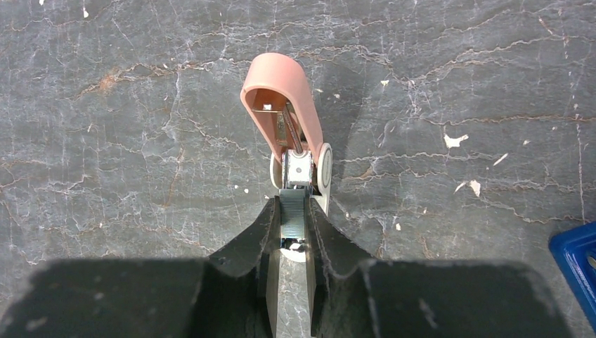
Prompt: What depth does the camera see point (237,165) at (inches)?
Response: 7.4

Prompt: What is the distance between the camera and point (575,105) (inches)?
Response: 5.4

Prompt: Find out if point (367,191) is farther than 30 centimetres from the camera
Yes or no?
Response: no

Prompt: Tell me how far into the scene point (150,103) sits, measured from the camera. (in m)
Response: 0.207

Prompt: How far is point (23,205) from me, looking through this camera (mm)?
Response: 245

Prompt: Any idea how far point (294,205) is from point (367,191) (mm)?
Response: 43

